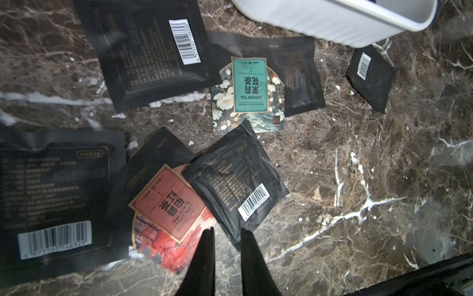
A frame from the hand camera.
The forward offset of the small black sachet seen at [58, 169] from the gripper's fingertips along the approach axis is 0.03 m.
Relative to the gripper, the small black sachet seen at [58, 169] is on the left.
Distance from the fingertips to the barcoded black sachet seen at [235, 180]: 0.06 m.
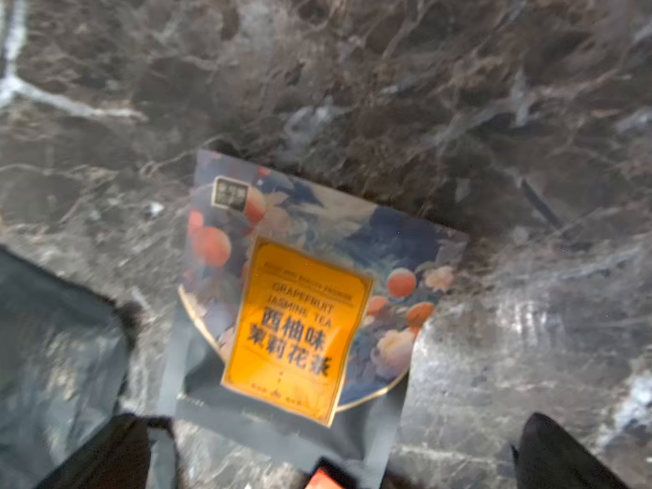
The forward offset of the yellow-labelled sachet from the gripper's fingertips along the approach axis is 0.03 m.
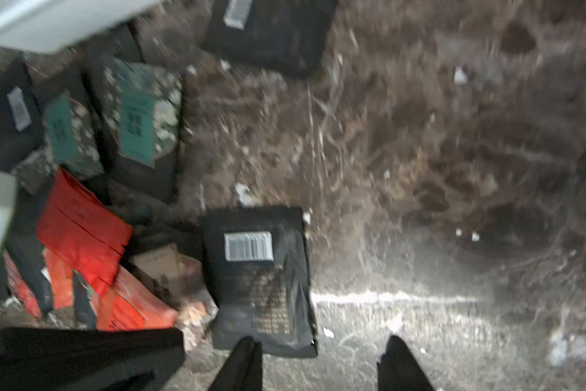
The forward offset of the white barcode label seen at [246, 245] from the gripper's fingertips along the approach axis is 0.11 m.
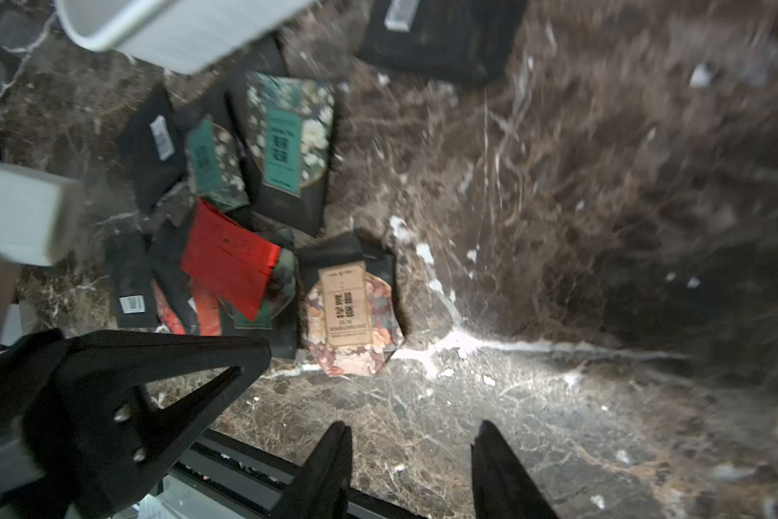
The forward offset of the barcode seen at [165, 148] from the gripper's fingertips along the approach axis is 0.21 m.
